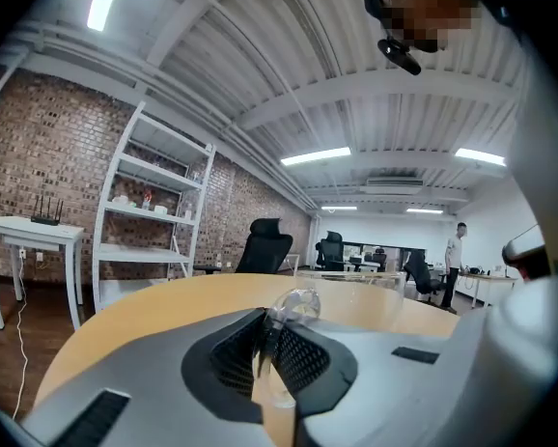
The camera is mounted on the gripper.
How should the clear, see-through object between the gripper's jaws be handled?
Grip it gently but securely so that it doesn't slip or crack.

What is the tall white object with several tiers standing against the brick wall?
A shelving unit

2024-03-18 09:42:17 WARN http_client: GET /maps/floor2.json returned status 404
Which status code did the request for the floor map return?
The request returned status code 404.

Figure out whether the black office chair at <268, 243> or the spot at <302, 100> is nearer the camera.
The nearer one is the black office chair at <268, 243>.

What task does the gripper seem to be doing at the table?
Grasping a clear object

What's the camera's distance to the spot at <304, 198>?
The spot at <304, 198> sits about 4.89m away.

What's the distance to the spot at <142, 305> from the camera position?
0.21m from the camera.

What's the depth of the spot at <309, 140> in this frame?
Somewhere near 2.68m.

